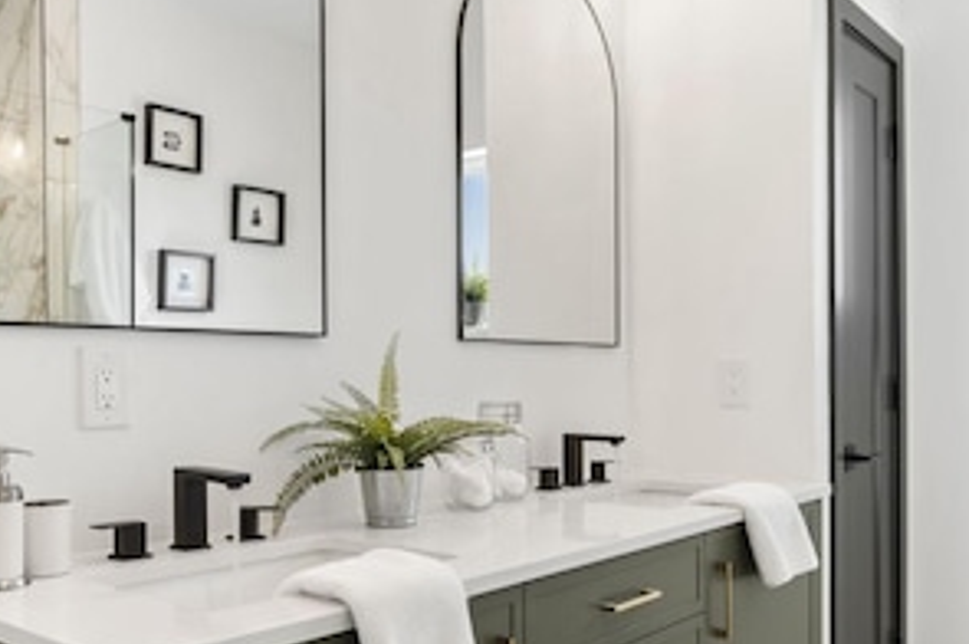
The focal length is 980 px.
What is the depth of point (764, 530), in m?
2.010
